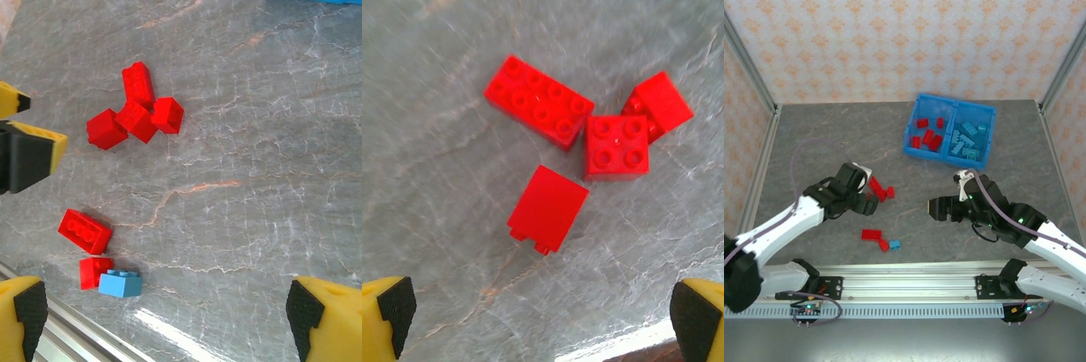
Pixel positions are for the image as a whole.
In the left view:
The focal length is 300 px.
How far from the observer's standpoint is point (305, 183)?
27.2 cm

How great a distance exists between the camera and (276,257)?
267 millimetres

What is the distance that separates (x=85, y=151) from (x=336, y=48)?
12.52 inches

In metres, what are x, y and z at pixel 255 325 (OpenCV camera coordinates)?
(0.064, 0.126, 0.259)

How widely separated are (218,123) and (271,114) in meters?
0.056

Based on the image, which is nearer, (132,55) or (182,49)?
(182,49)

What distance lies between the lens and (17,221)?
0.428m

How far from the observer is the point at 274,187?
28.3 centimetres

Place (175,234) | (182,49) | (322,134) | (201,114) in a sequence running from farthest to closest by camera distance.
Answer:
(182,49), (201,114), (175,234), (322,134)

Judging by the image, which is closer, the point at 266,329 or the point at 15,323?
the point at 15,323

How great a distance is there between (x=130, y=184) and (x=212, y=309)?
16.7 centimetres

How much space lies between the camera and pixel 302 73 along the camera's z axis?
0.301 metres

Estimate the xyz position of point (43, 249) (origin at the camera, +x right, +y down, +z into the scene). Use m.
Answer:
(-0.186, 0.093, 0.389)

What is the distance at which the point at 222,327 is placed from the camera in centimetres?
27.0

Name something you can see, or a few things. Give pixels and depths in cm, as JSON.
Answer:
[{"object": "red brick", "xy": [84, 230], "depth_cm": 34.1}]

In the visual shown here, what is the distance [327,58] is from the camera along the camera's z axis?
29.4 centimetres

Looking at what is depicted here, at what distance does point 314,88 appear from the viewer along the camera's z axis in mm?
291

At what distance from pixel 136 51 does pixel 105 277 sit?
1.000 feet
